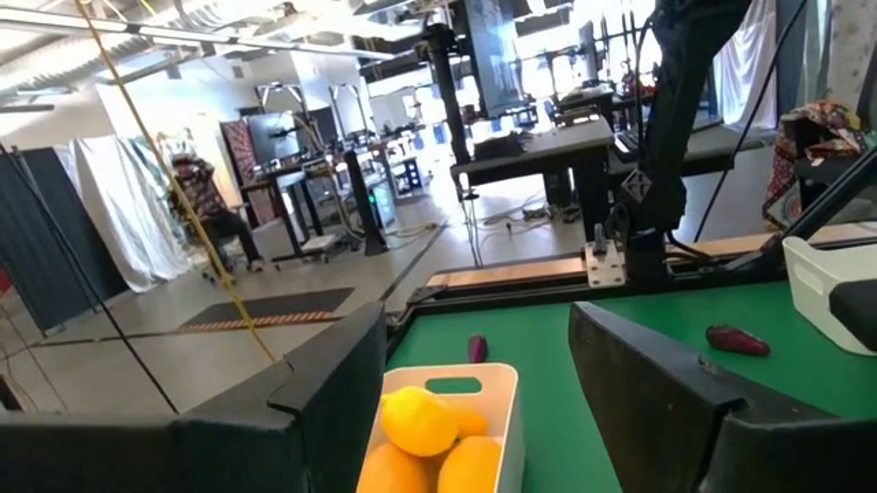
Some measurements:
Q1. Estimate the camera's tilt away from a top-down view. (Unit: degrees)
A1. 71 deg

